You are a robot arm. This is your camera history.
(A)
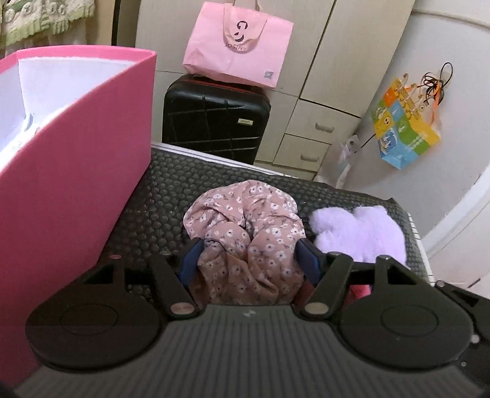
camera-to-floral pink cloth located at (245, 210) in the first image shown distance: 0.15 meters.
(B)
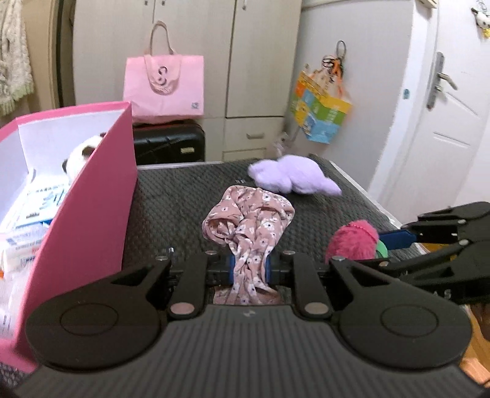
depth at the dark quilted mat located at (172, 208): 0.26 meters.
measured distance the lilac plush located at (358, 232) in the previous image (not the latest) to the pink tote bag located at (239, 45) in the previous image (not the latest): 0.69 meters.
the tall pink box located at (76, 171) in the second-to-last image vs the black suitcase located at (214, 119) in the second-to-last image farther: The black suitcase.
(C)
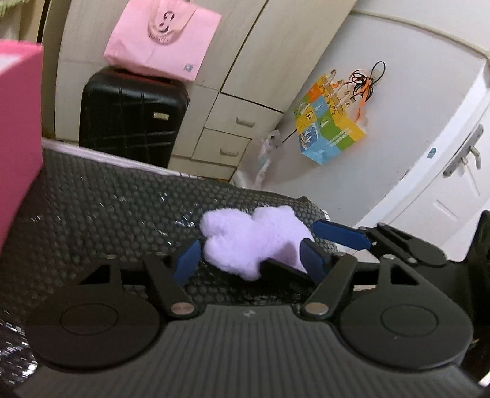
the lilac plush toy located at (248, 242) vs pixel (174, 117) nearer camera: The lilac plush toy located at (248, 242).
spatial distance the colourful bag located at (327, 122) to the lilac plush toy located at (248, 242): 0.60 meters.
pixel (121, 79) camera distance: 0.57 meters.
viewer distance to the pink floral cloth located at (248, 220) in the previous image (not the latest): 0.14 meters.
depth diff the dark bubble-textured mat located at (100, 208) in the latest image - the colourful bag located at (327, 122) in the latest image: -0.49 meters.
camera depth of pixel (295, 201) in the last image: 0.29 meters.
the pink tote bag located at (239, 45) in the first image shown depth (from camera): 0.63 meters.
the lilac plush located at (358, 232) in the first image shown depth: 0.17 meters.
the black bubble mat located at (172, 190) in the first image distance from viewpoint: 0.20 meters.
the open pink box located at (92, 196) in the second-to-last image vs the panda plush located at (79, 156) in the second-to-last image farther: The panda plush.
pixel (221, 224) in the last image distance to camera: 0.17 meters.
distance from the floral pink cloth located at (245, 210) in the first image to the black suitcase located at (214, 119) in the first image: 0.62 meters.
